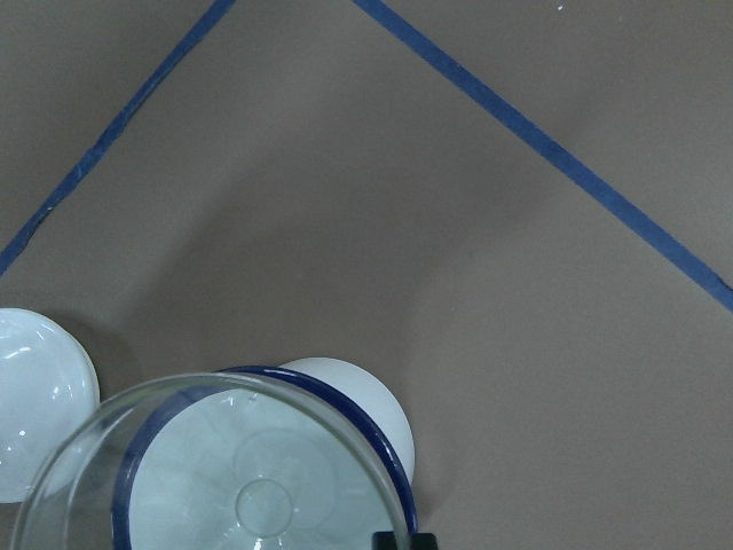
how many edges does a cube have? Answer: 12 edges
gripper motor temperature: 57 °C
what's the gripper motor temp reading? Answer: The gripper motor is at 57 °C.
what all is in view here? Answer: Strips of blue tape on a grey-brown surface, a few white dishes, one with a blue rim, and a clear round container.
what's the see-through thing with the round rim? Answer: a clear bowl or cup
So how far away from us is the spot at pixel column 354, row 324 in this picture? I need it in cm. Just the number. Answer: 28.5
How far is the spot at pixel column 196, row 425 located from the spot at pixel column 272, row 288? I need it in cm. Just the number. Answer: 11.1
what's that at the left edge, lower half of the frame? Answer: It's a shiny white dish, partly cut off by the edge of the photo.
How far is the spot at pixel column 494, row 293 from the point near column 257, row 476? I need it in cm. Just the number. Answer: 14.9
